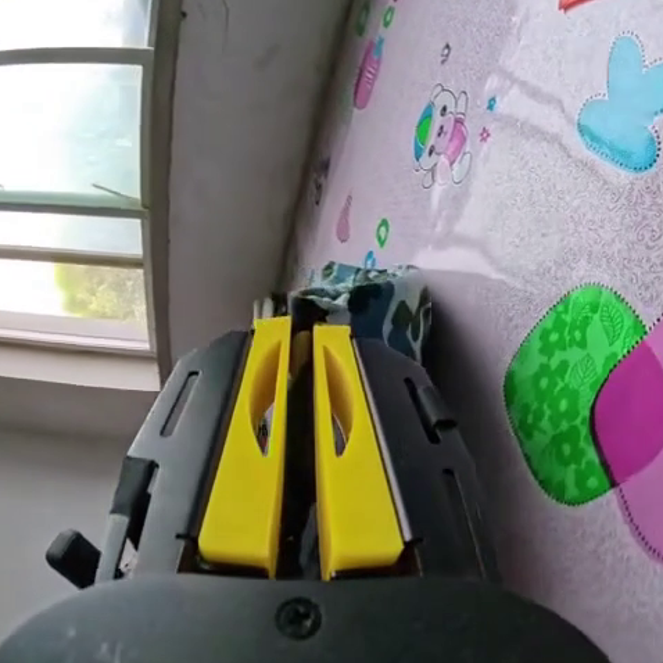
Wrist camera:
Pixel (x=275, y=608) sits 4.6 centimeters from the camera.
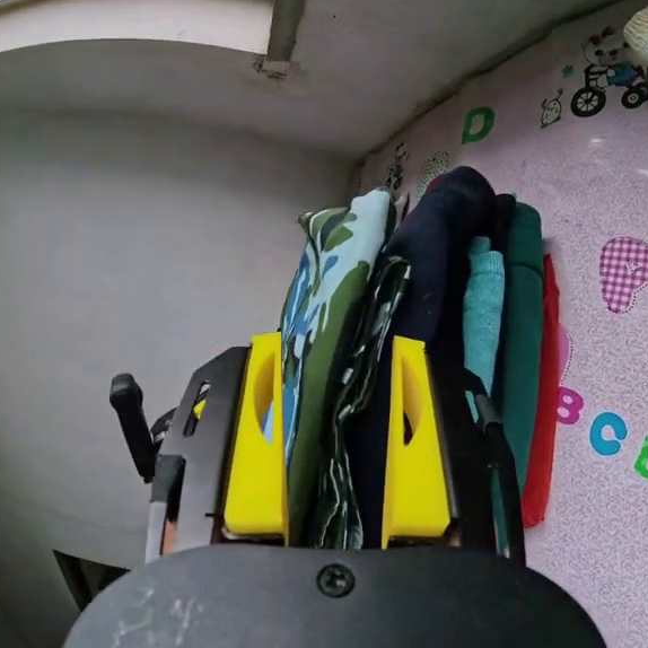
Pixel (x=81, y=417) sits 121.1 centimeters from the camera.
